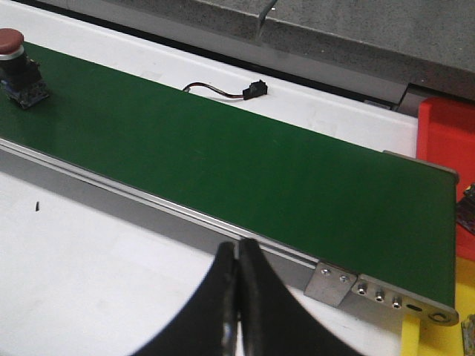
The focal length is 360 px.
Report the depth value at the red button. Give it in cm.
35.6
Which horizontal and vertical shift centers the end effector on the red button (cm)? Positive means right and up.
[-22.1, 6.4]
